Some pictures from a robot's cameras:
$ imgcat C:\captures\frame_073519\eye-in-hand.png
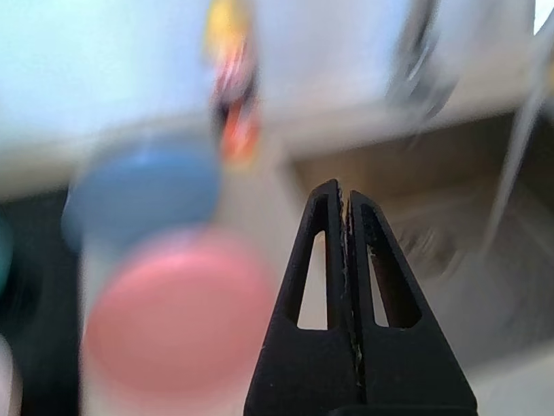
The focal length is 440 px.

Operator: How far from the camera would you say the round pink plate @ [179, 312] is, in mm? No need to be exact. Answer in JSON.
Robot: {"answer_mm": 503}
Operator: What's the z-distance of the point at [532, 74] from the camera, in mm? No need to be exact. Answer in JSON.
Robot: {"answer_mm": 809}
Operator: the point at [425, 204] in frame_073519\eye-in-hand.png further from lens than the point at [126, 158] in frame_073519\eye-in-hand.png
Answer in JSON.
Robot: {"answer": true}
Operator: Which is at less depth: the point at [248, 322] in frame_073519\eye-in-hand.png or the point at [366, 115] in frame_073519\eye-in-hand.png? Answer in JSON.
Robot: {"answer": "point at [248, 322] in frame_073519\\eye-in-hand.png"}
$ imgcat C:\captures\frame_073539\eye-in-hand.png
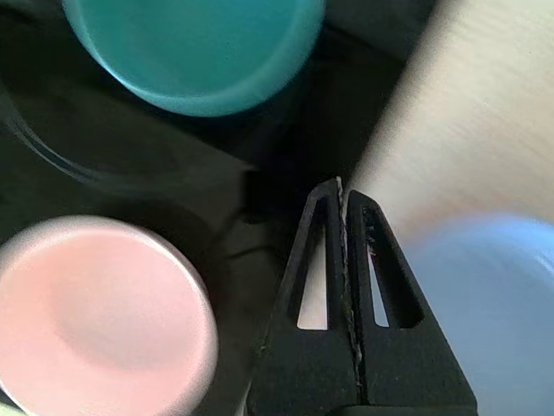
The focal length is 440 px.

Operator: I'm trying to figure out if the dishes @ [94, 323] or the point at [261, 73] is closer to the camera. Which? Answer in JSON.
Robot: {"answer": "point at [261, 73]"}
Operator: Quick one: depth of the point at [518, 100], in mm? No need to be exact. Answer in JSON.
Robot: {"answer_mm": 266}
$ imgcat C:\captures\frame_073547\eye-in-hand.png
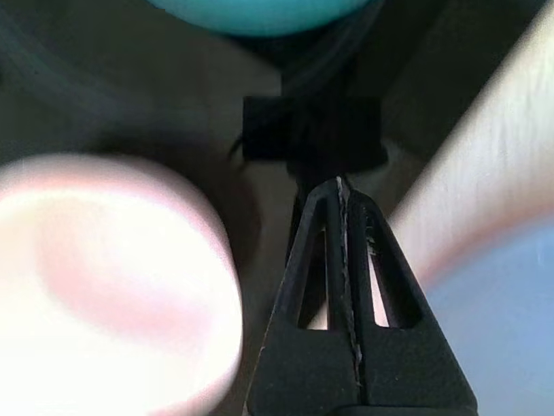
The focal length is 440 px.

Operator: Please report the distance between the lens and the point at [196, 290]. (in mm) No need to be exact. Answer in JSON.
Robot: {"answer_mm": 221}
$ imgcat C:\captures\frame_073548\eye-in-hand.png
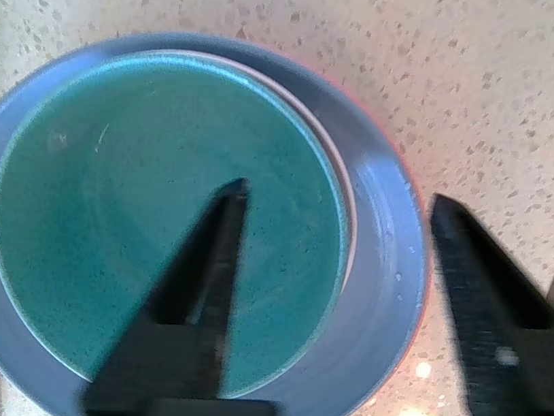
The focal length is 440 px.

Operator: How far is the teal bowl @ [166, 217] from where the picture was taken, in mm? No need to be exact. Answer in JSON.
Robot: {"answer_mm": 197}
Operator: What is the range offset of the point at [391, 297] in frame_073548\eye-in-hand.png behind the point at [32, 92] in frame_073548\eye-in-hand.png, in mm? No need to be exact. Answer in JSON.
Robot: {"answer_mm": 44}
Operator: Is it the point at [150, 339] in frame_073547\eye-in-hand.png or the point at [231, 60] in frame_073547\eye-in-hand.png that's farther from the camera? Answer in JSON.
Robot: {"answer": "point at [150, 339] in frame_073547\\eye-in-hand.png"}
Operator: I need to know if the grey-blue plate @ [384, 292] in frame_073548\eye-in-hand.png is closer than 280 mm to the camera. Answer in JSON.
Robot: {"answer": true}
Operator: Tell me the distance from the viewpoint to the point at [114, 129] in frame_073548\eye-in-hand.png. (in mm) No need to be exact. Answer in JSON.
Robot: {"answer_mm": 183}
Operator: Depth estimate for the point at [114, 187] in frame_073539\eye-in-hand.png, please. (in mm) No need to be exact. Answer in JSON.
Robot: {"answer_mm": 268}
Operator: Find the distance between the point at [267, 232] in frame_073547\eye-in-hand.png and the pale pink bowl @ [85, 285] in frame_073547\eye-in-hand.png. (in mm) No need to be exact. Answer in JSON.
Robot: {"answer_mm": 93}
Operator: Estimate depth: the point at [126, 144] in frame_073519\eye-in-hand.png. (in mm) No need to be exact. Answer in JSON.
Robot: {"answer_mm": 702}
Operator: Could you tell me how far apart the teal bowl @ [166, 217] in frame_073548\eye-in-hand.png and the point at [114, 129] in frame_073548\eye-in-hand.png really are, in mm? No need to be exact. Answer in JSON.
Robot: {"answer_mm": 42}
